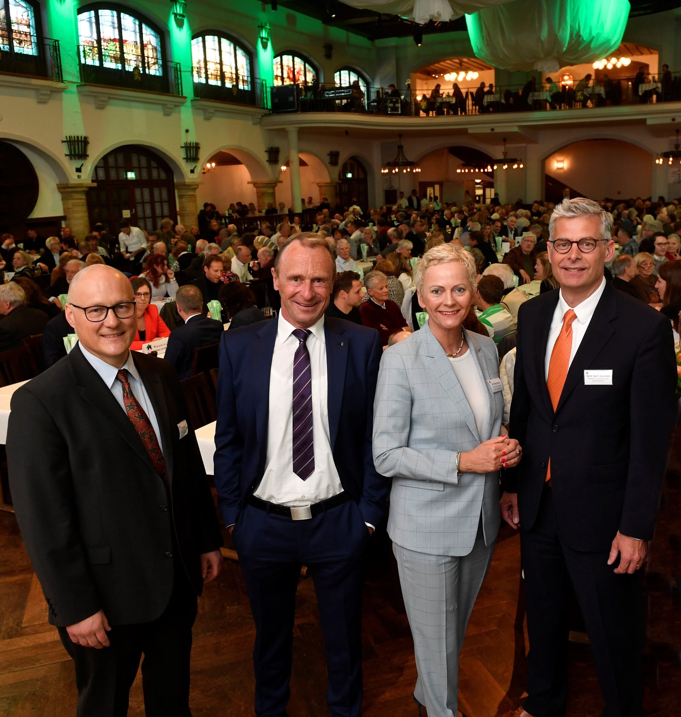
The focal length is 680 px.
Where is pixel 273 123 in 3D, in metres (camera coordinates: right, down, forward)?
(-1.90, -6.69, 19.27)

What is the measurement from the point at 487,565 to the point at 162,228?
1077cm

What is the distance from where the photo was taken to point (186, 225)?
1744cm

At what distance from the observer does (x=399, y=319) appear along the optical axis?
549 centimetres

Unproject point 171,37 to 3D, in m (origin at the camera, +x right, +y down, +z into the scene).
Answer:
(-4.05, -7.69, 16.23)

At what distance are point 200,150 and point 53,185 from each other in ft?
13.7

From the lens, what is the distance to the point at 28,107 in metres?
13.3

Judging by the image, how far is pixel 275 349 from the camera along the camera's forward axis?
2.11 m

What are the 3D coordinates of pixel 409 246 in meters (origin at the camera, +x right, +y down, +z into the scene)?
(0.86, -1.38, 8.36)

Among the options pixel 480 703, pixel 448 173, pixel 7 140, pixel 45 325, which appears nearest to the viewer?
pixel 480 703

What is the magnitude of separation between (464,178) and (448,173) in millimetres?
704

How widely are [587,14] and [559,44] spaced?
13.4 inches

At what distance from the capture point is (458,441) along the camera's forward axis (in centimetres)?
197

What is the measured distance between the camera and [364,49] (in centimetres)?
2419

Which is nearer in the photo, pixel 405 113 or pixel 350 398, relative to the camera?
pixel 350 398

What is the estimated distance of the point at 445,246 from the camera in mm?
2004

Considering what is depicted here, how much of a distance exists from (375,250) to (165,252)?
12.0 feet

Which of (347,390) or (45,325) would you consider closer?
(347,390)

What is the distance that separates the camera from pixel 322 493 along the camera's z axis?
2082 mm

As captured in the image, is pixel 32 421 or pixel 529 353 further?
pixel 529 353

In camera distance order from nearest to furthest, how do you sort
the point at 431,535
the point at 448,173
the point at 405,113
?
the point at 431,535 → the point at 405,113 → the point at 448,173

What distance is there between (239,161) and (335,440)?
21844 mm

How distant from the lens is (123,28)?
50.3 ft
